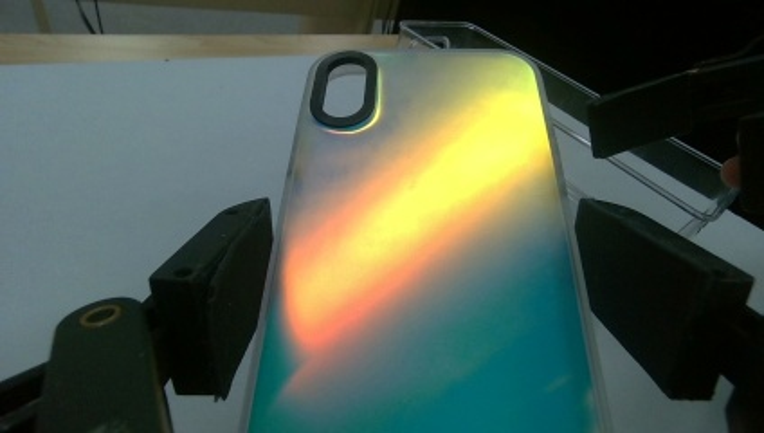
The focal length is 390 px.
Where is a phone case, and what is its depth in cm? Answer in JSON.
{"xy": [422, 334], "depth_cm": 7.6}
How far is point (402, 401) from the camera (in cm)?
7.1
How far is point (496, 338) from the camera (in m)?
0.076
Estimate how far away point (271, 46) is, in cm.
45.2
